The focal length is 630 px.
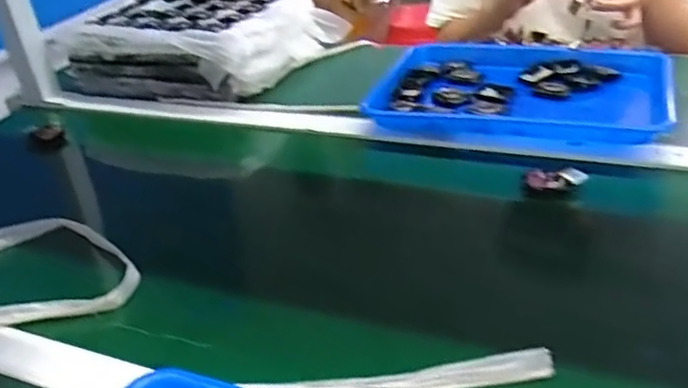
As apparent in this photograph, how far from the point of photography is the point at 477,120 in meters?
0.725

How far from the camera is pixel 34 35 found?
85.4 centimetres

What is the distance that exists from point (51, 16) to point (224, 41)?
3.661 feet

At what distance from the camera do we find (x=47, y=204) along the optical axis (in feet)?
3.185

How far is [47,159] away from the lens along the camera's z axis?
0.944 m

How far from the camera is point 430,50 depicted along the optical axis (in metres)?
0.872

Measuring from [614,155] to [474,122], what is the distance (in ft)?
0.492

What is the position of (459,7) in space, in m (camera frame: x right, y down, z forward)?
(0.187, -0.303, 1.041)

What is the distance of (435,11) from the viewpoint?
1.076m

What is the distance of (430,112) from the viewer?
744mm

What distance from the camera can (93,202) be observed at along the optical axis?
990 millimetres

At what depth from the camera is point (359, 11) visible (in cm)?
184.2

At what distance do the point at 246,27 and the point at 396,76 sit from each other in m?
0.206

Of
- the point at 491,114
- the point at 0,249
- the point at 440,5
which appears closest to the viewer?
the point at 0,249

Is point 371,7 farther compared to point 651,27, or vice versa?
point 371,7

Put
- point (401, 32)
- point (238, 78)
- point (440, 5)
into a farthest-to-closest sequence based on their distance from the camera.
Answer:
1. point (401, 32)
2. point (440, 5)
3. point (238, 78)

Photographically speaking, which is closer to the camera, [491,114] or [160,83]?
[491,114]

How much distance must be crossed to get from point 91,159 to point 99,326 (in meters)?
0.531

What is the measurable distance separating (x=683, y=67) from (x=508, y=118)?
266 millimetres

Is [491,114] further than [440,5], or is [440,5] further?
[440,5]

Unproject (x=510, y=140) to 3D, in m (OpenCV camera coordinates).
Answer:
(0.186, -0.060, 0.715)

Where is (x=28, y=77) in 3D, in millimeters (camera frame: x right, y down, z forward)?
(-451, -167, 881)

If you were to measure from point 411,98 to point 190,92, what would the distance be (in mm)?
317
